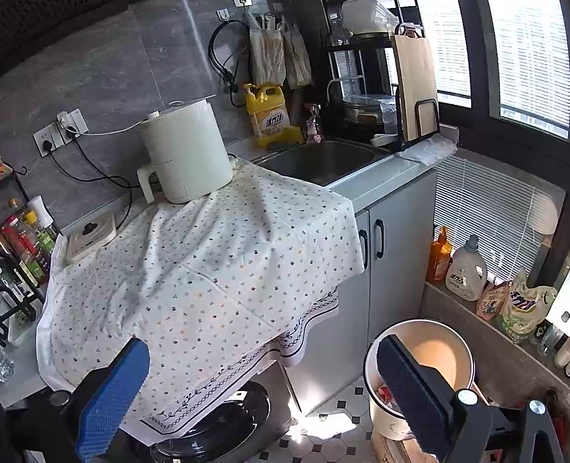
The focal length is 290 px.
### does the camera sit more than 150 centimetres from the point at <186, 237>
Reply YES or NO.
NO.

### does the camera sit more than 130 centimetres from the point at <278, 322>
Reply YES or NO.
NO.

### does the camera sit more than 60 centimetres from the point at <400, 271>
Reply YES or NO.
YES.

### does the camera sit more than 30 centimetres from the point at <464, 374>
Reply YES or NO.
YES.

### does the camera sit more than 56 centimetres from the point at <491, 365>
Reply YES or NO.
YES.

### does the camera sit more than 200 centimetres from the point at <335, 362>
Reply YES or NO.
NO.

